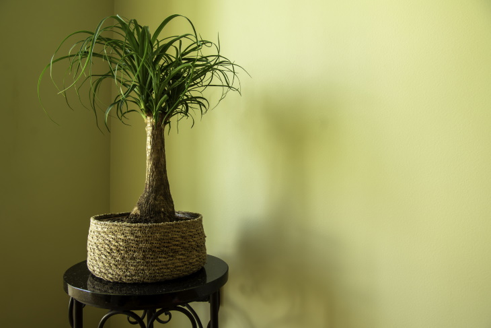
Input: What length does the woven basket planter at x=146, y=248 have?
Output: Somewhere around 237 mm.
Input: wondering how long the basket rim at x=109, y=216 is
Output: 266 mm or so.
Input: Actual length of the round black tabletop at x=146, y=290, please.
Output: Maybe 314 mm.
